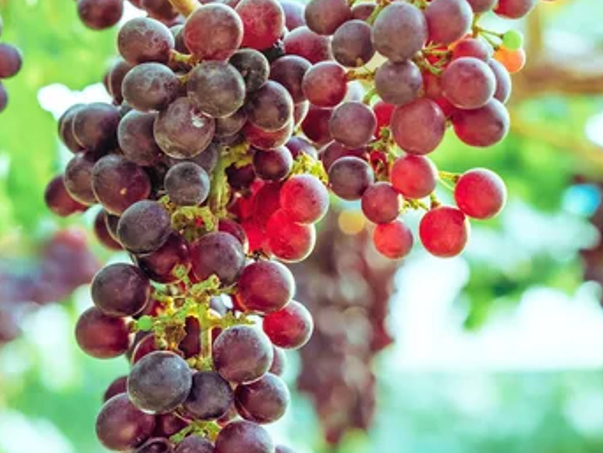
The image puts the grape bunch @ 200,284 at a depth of 53.7 centimeters.
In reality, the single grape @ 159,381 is 1.9 centimeters wide.
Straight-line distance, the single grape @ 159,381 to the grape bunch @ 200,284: 3.3 centimeters.
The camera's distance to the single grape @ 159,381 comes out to 51.9 centimeters.
